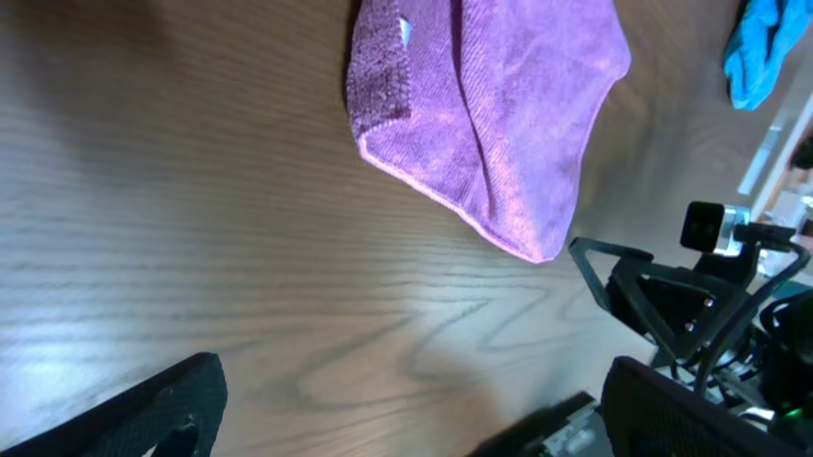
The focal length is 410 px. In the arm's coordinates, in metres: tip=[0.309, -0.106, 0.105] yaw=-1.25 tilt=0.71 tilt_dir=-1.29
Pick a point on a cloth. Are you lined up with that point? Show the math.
Cloth: at (475, 99)
Going straight down, the gripper lands at: (226, 209)
Offset right in the picture ≈ 0.123 m
Offset up in the picture ≈ 0.035 m
Picture right, in the arm's axes = (cos(yaw), sin(yaw)) = (cos(-1.25), sin(-1.25)) = (0.315, -0.949)
Picture up, in the arm's axes = (-sin(yaw), cos(yaw)) = (0.949, 0.315)
Move = offset right × picture right + offset up × picture up = 0.123 × (0.315, -0.949) + 0.035 × (0.949, 0.315) = (0.072, -0.106) m
Target = tip + move = (0.309, -0.106) + (0.072, -0.106) = (0.381, -0.212) m
Distance to move = √(0.072² + (-0.106)²) = 0.128 m
Lined up (within 0.02 m)? 0.128 ≥ 0.02, so no
